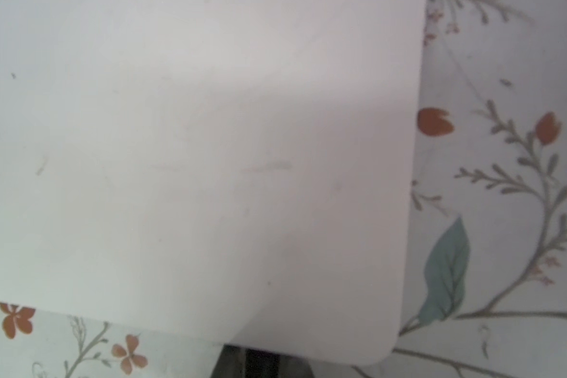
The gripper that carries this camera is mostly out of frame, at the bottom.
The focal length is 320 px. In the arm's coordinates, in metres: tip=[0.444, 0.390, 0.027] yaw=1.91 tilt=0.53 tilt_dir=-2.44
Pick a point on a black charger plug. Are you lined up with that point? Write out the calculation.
Black charger plug: at (261, 377)
Spot straight below the gripper: (263, 361)
Offset right in the picture ≈ 0.000 m
Offset up in the picture ≈ -0.004 m
Picture right, in the arm's axes = (cos(yaw), sin(yaw)) = (cos(1.91), sin(1.91)) = (-0.333, 0.943)
Picture up, in the arm's axes = (-sin(yaw), cos(yaw)) = (-0.943, -0.333)
Move = offset right × picture right + offset up × picture up = 0.000 × (-0.333, 0.943) + (-0.004) × (-0.943, -0.333) = (0.004, 0.001) m
Target = tip + move = (0.444, 0.390) + (0.004, 0.001) = (0.448, 0.391) m
Distance to move = √(0.004² + 0.001²) = 0.004 m
Lined up (within 0.02 m)? 0.004 < 0.02, so yes
